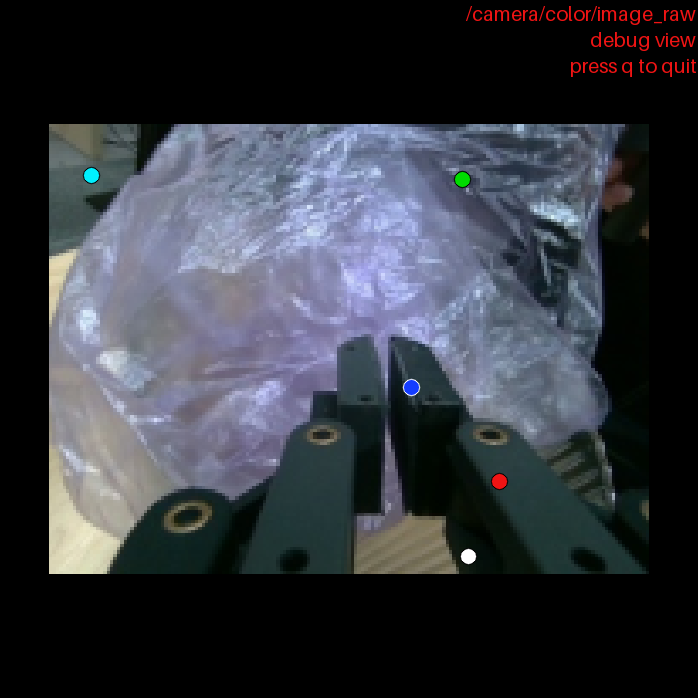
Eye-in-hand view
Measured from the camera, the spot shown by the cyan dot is 162 cm away.
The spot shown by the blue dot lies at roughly 8 cm from the camera.
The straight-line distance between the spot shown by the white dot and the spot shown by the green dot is 15 cm.
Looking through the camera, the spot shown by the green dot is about 17 cm away.
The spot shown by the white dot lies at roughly 7 cm from the camera.
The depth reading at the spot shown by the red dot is 6 cm.
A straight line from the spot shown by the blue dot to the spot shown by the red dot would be 3 cm long.
